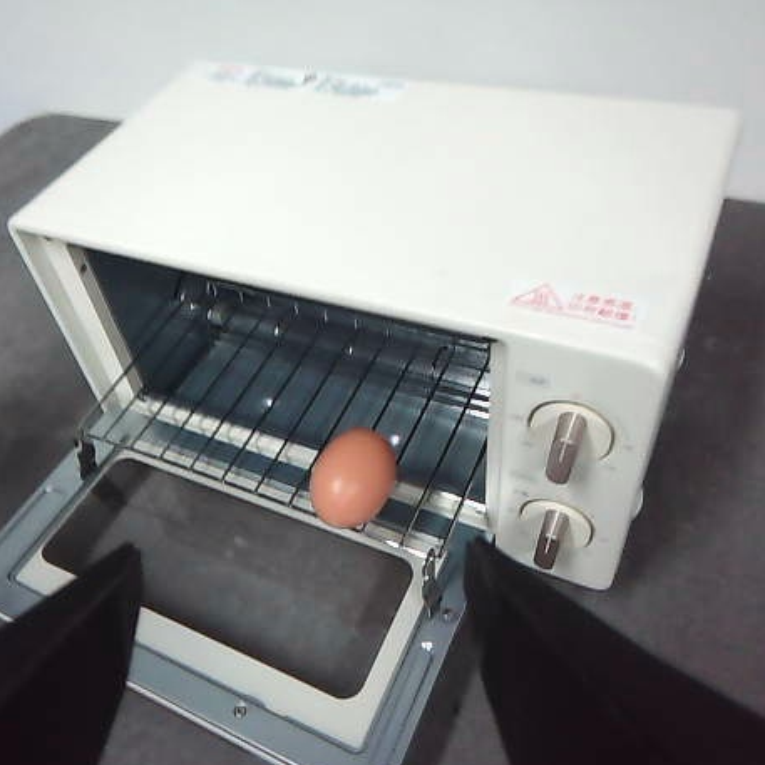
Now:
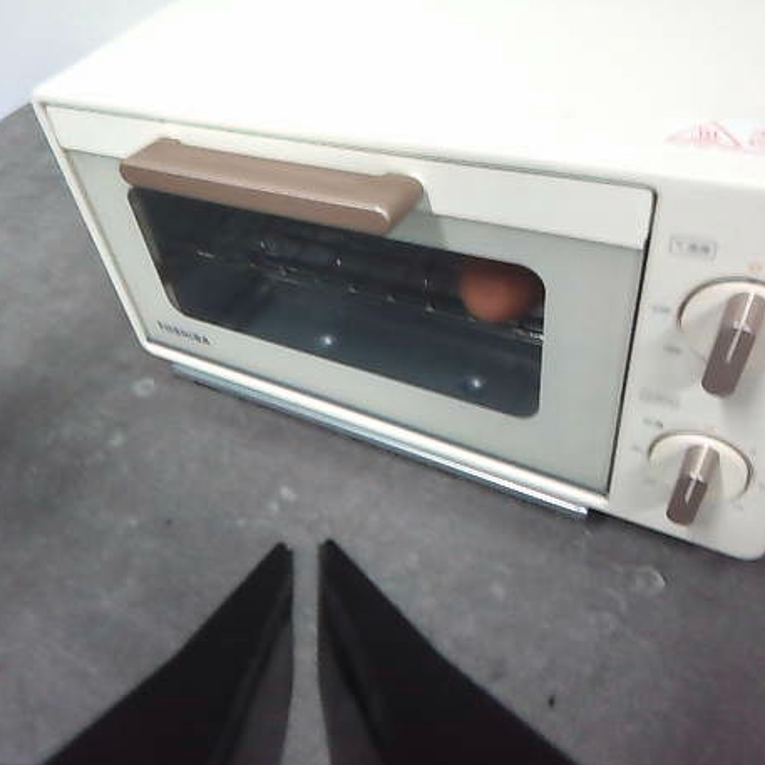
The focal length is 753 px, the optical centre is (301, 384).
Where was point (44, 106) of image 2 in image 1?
[20, 233]
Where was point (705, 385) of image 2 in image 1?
[548, 475]
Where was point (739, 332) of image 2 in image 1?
[565, 444]
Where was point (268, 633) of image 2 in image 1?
on the gripper
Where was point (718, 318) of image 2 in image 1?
[554, 429]
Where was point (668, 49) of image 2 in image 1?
[520, 210]
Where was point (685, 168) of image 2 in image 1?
[523, 327]
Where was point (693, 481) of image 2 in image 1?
[549, 539]
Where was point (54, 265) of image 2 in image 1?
[15, 328]
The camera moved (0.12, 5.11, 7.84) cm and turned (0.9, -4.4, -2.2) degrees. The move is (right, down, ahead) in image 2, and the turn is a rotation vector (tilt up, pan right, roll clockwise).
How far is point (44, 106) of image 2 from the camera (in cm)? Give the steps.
Same point in image 1: (20, 233)
Lens distortion: small
Corrected for the turn = (20, 233) rotated by (-0.9, 4.4, 2.2) degrees = (90, 240)
Disparity in y = 240 − 106 = 134 px
Pixels from centre = 240 − 384 = -144 px
Depth = (focal length × move down − pixels from centre × move ahead) ÷ disparity = (753 × 5.11 − (-144) × 7.84) ÷ 134 = (3847.83 − (-1128.96)) ÷ 134 = 4976.79 ÷ 134 = 37.1 cm
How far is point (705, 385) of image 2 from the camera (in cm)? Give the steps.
Same point in image 1: (548, 475)
Lens distortion: small
Corrected for the turn = (548, 475) rotated by (-0.9, 4.4, 2.2) degrees = (610, 501)
Disparity in y = 501 − 385 = 116 px
Pixels from centre = 501 − 384 = 117 px
Depth = (focal length × move down − pixels from centre × move ahead) ÷ disparity = (753 × 5.11 − 117 × 7.84) ÷ 116 = (3847.83 − 917.28) ÷ 116 = 2930.55 ÷ 116 = 25.3 cm
